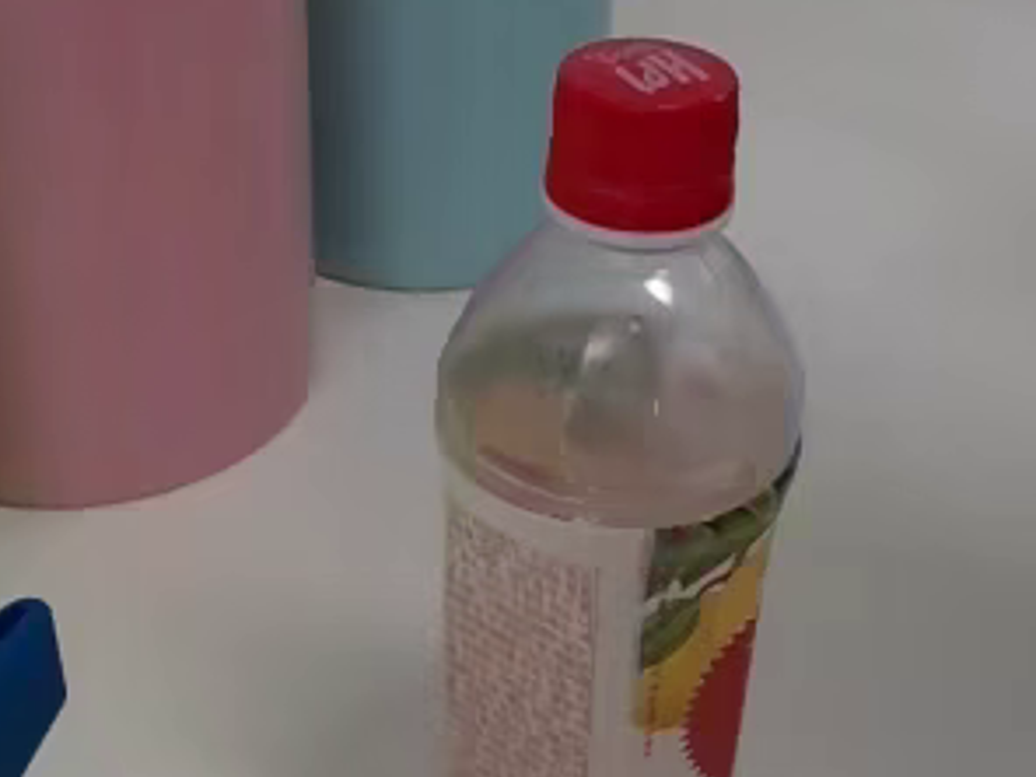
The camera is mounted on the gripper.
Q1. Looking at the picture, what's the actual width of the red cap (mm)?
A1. The width across the red cap works out to 29mm.

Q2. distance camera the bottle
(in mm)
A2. The bottle is at a depth of 226mm.

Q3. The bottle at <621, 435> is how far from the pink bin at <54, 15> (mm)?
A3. The vector from the pink bin at <54, 15> to the bottle at <621, 435> has a length of 211mm.

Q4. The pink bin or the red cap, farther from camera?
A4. As for the pink bin and the red cap, the farther away is the pink bin.

